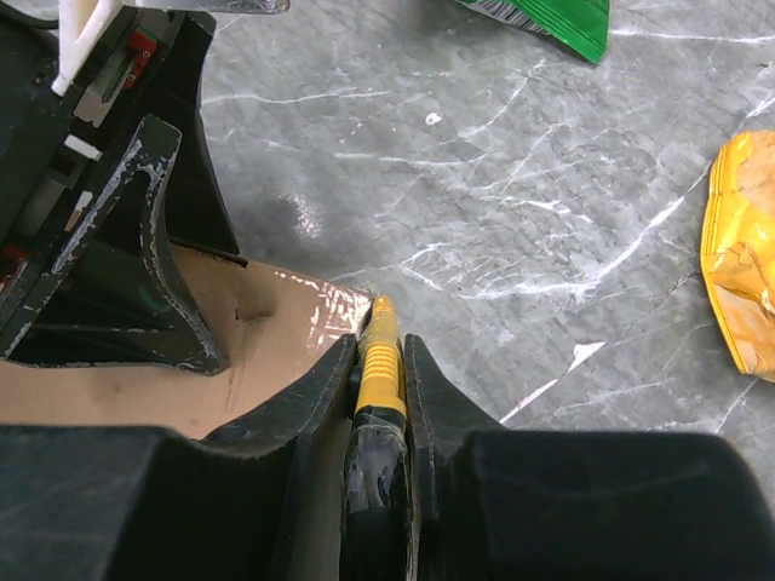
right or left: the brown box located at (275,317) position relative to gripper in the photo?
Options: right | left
left
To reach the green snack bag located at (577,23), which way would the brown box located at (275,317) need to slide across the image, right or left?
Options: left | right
right
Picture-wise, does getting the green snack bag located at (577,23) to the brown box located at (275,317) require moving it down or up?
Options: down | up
down
